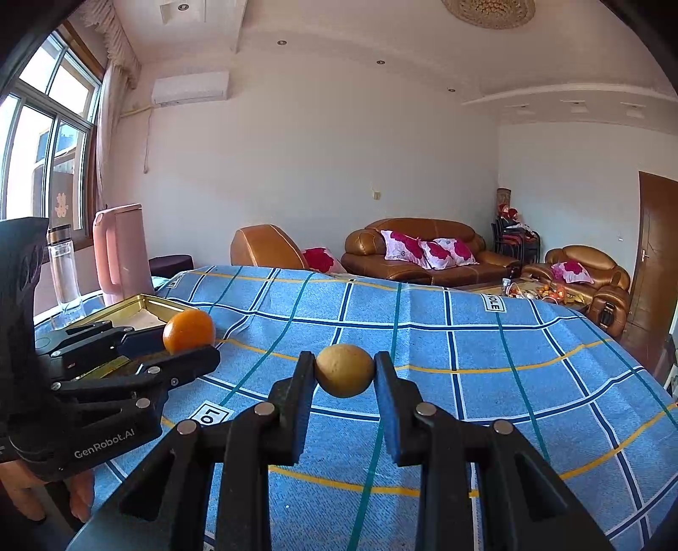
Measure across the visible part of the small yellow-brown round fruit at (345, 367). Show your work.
Physical size ~ 2.5 cm
Opposite edges: (345, 343), (345, 398)
Size in pixels = 398 - 343 = 55 px
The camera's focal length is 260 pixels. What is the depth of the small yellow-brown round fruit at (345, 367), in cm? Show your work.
Depth = focal length * physical size / size in pixels = 260 * 2.5 / 55 = 11.8 cm
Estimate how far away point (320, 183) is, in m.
2.57
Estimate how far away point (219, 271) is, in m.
0.50
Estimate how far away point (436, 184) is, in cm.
312.3
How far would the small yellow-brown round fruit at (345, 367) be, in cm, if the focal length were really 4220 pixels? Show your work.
Depth = focal length * physical size / size in pixels = 4220 * 2.5 / 55 = 191.8 cm
